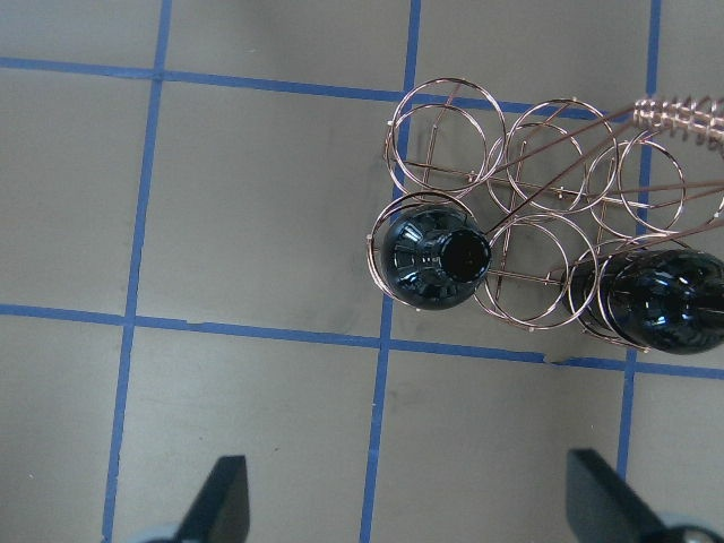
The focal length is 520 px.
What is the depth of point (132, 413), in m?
0.498
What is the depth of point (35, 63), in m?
0.505
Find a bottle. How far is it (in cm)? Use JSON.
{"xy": [436, 249], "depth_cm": 25.8}
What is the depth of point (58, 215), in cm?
50.2
